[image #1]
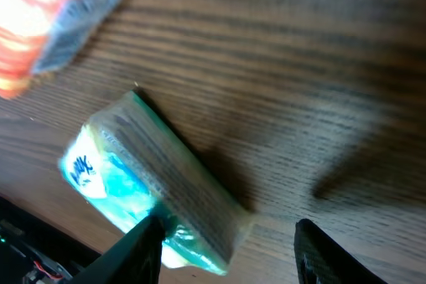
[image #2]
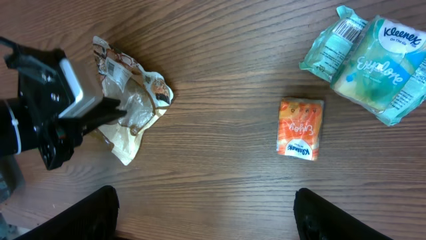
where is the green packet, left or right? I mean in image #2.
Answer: right
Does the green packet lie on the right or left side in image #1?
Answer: left
